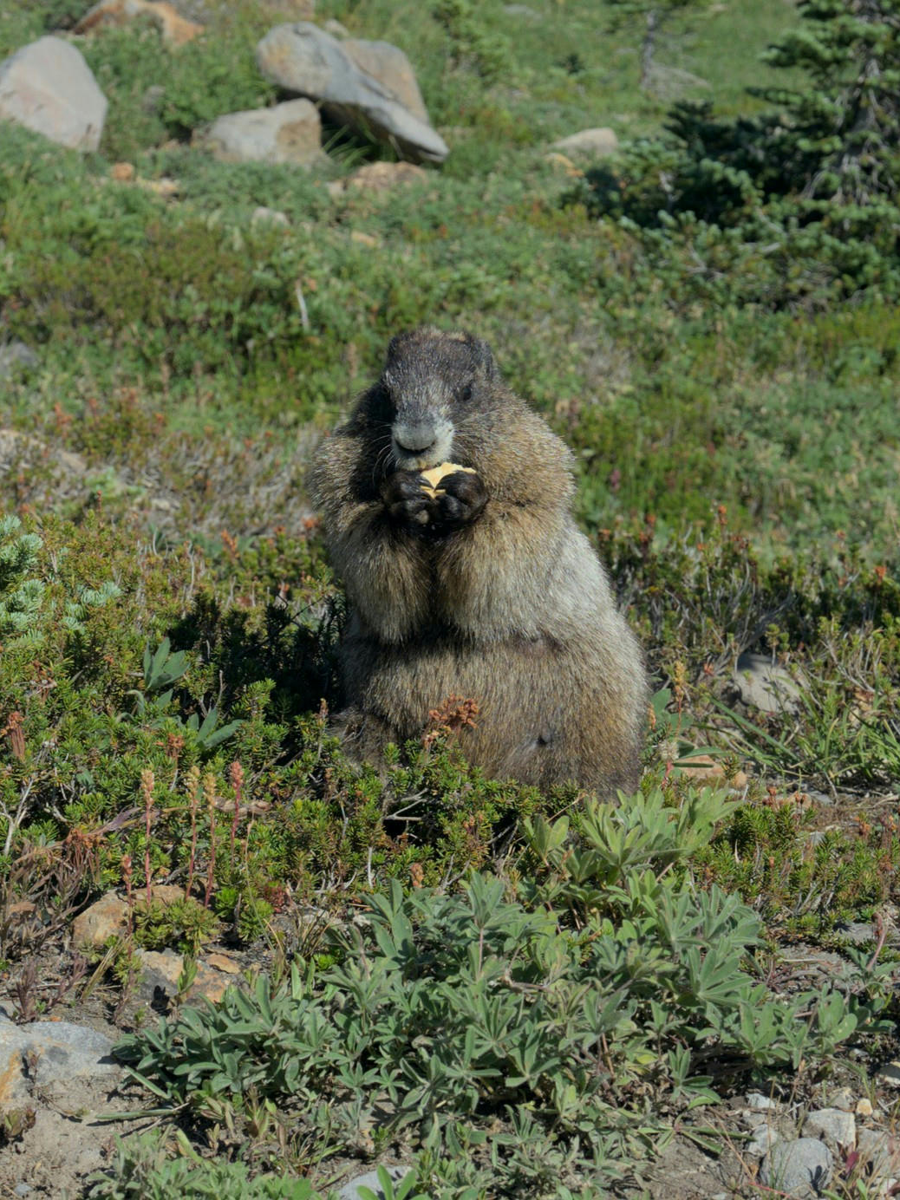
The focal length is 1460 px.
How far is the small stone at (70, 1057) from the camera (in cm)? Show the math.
Edges: (26, 1061), (115, 1061)
Physical size: about 23.2 cm
Size in pixels = 115 - 26 = 89 px
Depth = focal length * physical size / size in pixels = 1460 * 23.2 / 89 = 380.6 cm
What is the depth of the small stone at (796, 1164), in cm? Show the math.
Edges: (760, 1169), (833, 1168)
Physical size: about 17.7 cm
Size in pixels = sqrt((833 - 760)^2 + (1169 - 1168)^2) = 73 px
Depth = focal length * physical size / size in pixels = 1460 * 17.7 / 73 = 354.0 cm
